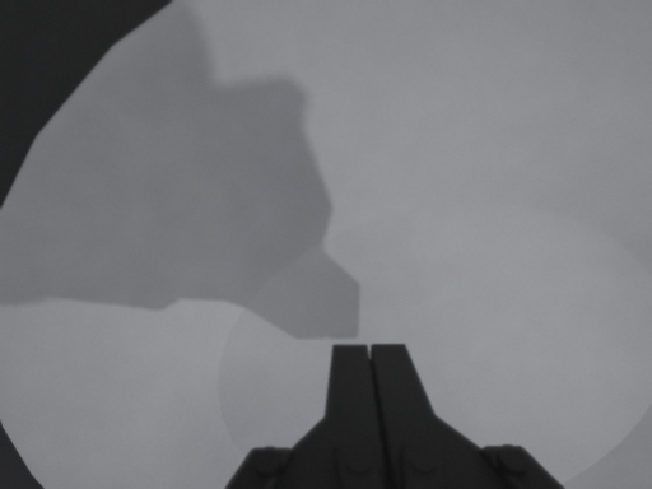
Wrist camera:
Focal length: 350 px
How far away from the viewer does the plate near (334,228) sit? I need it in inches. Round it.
~3 in
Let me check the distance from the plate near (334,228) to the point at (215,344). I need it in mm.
~50 mm
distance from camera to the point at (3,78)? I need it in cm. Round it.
~7 cm
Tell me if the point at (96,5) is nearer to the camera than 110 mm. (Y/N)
Y
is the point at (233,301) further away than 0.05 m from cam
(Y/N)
Y
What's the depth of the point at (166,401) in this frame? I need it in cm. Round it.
~11 cm
